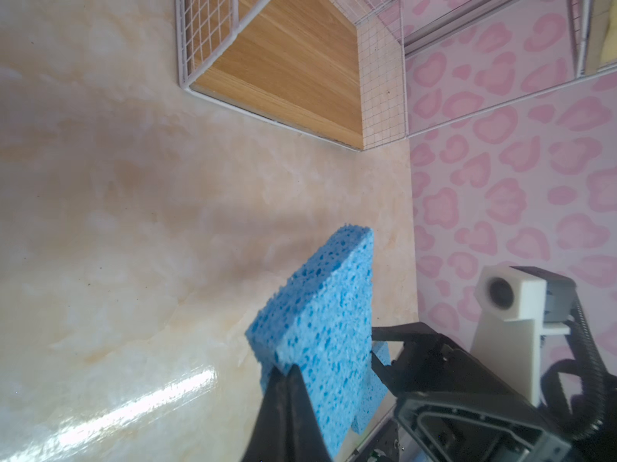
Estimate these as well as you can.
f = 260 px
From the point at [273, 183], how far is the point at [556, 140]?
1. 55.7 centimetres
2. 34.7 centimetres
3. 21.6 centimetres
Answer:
1
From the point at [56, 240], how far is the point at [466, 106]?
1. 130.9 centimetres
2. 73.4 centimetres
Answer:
2
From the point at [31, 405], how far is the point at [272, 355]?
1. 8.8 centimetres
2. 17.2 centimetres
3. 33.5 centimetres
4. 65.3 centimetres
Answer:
2
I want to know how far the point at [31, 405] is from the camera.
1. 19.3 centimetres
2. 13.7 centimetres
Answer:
2
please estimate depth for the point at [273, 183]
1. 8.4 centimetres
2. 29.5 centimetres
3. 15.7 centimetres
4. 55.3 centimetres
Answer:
2
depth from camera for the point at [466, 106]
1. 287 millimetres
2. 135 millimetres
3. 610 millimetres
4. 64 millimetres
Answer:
3
